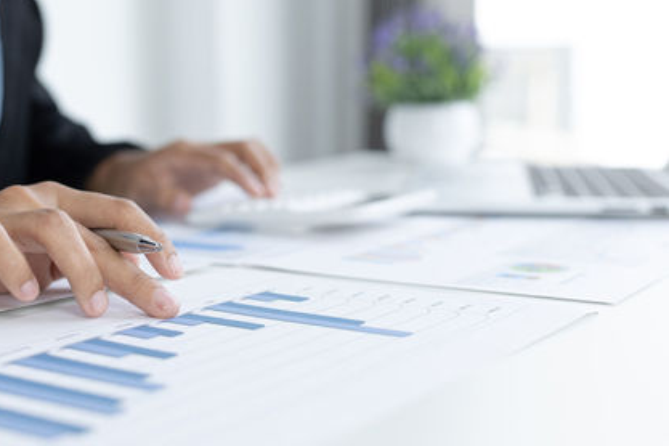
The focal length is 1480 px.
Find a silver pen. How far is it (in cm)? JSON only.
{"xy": [129, 241], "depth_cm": 85.0}
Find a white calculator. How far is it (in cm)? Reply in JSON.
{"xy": [313, 209], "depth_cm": 107.8}
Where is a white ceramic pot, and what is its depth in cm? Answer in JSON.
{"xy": [433, 132], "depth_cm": 158.2}
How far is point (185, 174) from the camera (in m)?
1.209
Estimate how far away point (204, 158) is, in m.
1.188
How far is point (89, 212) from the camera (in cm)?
88.4
